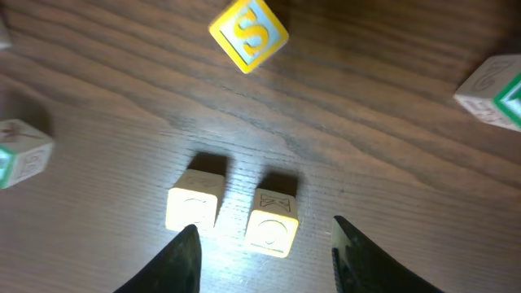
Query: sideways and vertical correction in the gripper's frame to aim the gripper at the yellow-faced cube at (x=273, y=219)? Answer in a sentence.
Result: Shift 0.4 in right and 1.5 in down.
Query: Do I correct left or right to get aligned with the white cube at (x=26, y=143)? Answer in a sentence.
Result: Pretty sure it's left.
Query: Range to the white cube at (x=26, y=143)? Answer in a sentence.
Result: It's about 6.7 in away.
